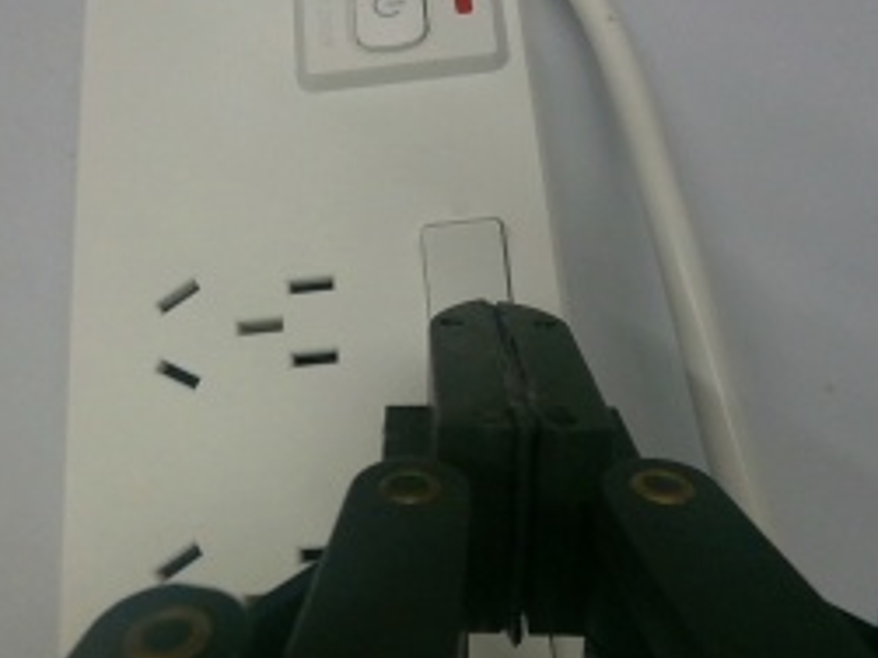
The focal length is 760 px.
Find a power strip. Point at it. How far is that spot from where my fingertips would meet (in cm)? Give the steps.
Where the fingertips would meet: at (485, 365), depth ~ 11.2 cm
Power strip: at (309, 180), depth ~ 13.5 cm
Ahead = object depth - fingertip depth = 13.5 - 11.2 = 2.3 cm
Right of the fingertips ~ -2.9 cm
Down from the fingertips ~ -3.1 cm
Straight-line distance = sqrt(ahead**2 + right**2 + down**2) = sqrt(2.3**2 + (-2.9)**2 + (-3.1)**2) = 4.8 cm
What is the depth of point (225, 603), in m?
0.061
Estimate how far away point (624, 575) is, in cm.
6.5
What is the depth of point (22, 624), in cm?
14.3
